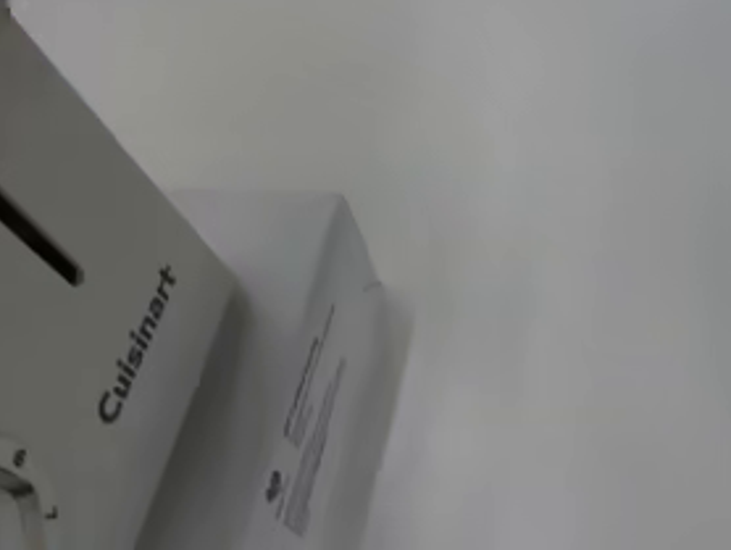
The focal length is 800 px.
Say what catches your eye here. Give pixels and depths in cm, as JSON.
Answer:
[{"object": "dark slit", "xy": [14, 225], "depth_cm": 16.8}]

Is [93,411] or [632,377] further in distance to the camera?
[632,377]

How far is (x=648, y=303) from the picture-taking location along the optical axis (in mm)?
274

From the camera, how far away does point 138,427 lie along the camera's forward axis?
0.20 m

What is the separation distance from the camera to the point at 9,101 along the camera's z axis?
0.17 m

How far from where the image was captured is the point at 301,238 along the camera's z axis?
25.5 centimetres

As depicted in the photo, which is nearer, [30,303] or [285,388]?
[30,303]

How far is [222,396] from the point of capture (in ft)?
0.76

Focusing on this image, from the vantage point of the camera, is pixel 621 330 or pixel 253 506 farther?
pixel 621 330

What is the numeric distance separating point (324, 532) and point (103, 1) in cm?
35.6

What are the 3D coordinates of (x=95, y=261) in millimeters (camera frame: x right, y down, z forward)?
(-64, -3, 190)

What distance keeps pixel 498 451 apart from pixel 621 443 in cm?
3.8

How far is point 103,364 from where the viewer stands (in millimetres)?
193

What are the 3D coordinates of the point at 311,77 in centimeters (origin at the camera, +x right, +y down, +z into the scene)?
(-2.6, -9.5, 38.6)

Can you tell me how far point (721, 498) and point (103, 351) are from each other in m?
0.18

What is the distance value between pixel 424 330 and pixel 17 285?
0.16m

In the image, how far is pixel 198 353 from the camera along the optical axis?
0.750 ft

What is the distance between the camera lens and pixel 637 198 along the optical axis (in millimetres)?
298
